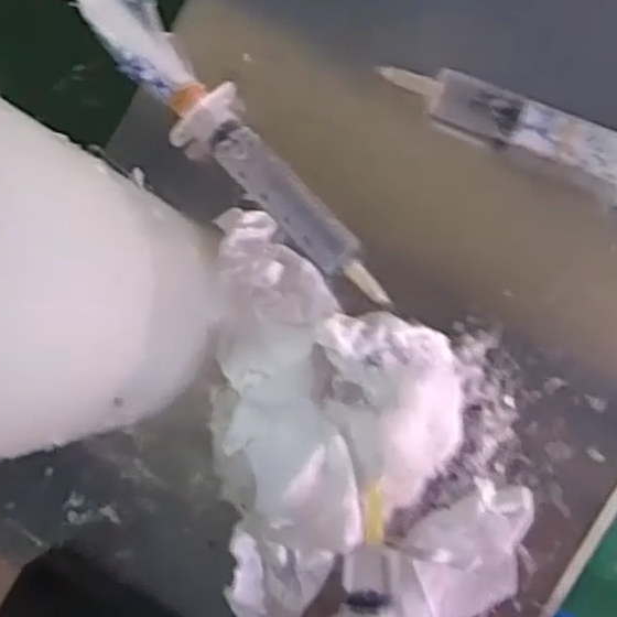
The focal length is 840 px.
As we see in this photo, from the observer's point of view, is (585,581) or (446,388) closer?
(446,388)

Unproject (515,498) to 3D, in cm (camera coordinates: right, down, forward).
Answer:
(7.7, 7.1, 30.8)

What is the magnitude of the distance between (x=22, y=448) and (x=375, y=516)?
112mm

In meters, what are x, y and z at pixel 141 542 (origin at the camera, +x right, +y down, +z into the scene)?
(-0.066, 0.092, 0.325)

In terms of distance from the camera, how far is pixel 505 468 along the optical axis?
31.2cm

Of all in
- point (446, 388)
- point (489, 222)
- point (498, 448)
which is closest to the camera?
point (446, 388)

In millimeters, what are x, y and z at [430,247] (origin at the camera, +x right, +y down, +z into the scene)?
(74, -37, 511)

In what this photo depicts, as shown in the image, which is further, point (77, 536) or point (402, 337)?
point (77, 536)

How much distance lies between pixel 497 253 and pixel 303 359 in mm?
233

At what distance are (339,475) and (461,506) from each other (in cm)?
6.0

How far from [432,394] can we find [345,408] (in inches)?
1.15

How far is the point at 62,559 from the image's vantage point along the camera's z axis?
12.87 inches

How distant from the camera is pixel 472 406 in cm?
30.9

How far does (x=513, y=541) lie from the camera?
12.02 inches

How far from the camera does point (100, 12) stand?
32.0cm

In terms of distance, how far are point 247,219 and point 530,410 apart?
127 mm

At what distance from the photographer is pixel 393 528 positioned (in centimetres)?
31.0

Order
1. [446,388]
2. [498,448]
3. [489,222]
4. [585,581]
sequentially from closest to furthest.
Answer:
1. [446,388]
2. [498,448]
3. [489,222]
4. [585,581]

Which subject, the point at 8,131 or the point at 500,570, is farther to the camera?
the point at 500,570

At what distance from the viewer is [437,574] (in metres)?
0.300

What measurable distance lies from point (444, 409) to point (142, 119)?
0.166 metres

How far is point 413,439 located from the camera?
10.66 inches

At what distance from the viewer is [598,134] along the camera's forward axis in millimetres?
300
